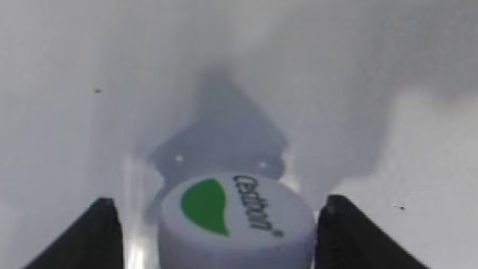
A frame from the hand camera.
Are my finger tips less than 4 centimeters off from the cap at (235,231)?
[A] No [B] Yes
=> [B]
